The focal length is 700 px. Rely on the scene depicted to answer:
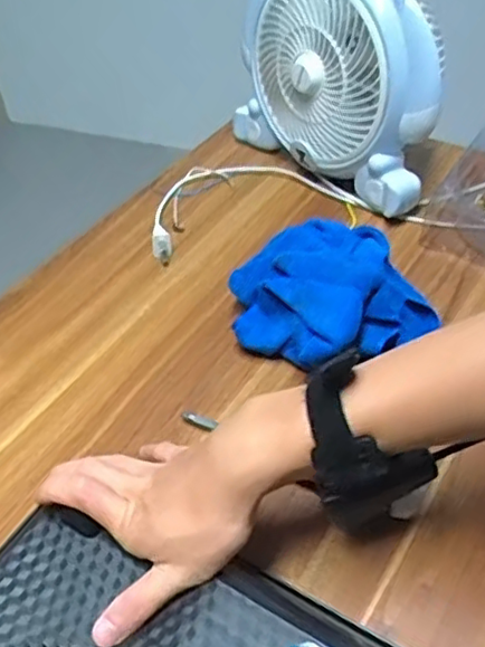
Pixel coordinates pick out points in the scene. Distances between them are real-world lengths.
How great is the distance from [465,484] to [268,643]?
0.180 m

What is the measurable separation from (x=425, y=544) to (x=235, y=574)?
0.130 metres

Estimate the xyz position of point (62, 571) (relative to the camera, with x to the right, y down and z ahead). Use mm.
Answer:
(-108, 149, 433)

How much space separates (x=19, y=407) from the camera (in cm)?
57.2

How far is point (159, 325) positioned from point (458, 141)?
0.475 metres

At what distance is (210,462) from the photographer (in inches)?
15.40

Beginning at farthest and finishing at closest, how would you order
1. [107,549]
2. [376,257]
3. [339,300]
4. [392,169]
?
[392,169] > [376,257] > [339,300] > [107,549]

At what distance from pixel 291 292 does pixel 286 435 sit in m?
0.195

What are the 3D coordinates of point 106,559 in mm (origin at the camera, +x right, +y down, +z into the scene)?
(-82, 142, 434)

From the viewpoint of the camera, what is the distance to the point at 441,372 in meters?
0.338

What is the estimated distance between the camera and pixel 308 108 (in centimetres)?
72.1

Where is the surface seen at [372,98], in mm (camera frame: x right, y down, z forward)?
(128, -220, 664)

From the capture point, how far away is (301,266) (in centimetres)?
56.1

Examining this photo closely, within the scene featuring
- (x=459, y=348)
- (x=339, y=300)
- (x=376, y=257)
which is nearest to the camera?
(x=459, y=348)

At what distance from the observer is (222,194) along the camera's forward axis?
0.765m

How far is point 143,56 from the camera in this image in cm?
197.4

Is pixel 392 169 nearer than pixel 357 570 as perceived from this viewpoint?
No

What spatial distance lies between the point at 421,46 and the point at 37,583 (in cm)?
53.7

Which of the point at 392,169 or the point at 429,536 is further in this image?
the point at 392,169

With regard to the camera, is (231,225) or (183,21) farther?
(183,21)

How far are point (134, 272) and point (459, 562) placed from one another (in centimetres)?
39.2

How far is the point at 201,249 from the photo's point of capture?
0.704 meters

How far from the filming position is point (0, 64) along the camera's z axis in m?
2.421
